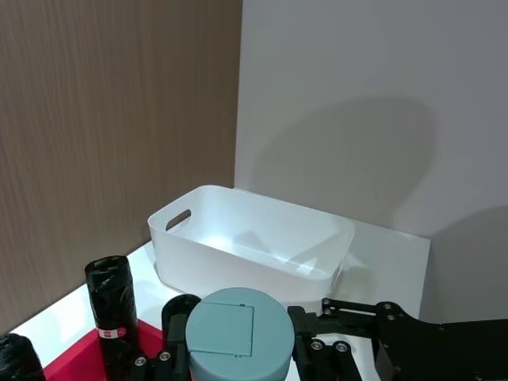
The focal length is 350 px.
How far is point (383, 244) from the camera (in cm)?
72.6
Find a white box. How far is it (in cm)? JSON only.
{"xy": [249, 245], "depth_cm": 69.5}
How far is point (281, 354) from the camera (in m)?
0.158
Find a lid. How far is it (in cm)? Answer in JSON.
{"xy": [238, 343], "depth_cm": 16.2}
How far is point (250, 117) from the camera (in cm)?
87.0
